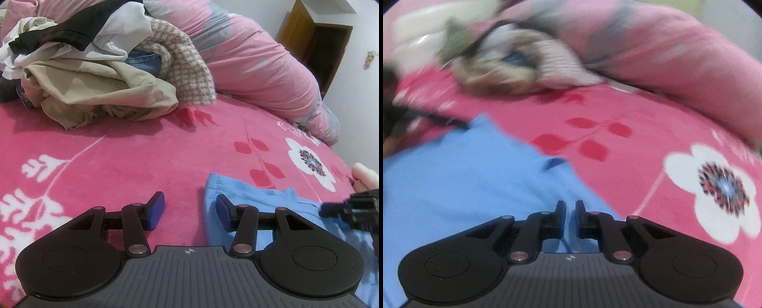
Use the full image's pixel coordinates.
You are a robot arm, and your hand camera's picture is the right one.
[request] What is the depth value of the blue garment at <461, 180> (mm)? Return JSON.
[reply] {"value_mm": 186}
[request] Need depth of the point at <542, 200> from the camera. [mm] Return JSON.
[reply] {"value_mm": 171}
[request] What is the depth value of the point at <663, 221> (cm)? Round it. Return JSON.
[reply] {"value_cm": 18}
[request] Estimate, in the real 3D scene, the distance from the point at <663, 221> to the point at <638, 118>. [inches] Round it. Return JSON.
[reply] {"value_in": 10}
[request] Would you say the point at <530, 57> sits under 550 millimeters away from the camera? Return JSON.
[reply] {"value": true}
